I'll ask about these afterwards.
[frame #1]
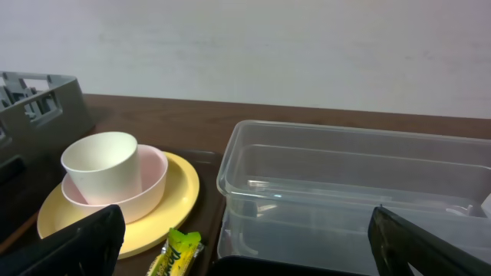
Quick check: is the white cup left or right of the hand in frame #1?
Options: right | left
left
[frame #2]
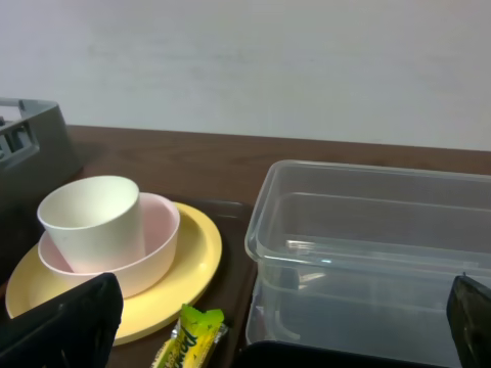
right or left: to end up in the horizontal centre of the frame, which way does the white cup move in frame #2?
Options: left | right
right
